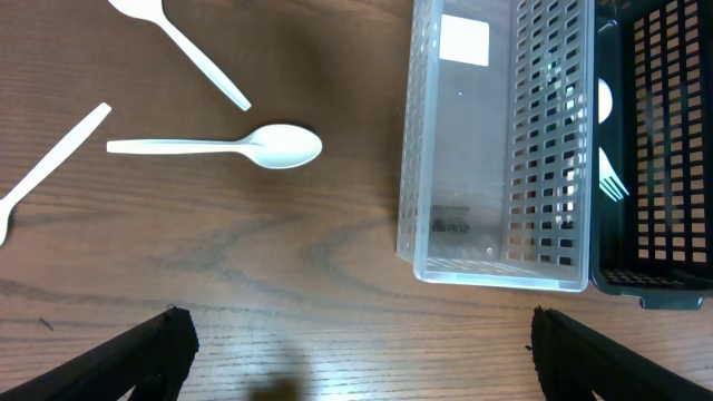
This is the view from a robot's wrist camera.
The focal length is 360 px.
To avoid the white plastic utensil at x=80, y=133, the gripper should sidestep right.
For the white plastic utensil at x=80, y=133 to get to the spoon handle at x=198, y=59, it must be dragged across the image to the right.
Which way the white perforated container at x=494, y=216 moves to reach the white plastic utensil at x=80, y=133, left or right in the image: left.
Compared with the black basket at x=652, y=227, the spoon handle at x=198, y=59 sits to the left in the photo.
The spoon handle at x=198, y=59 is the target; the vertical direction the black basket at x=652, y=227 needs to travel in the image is up.
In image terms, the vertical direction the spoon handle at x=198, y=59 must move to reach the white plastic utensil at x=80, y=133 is down.
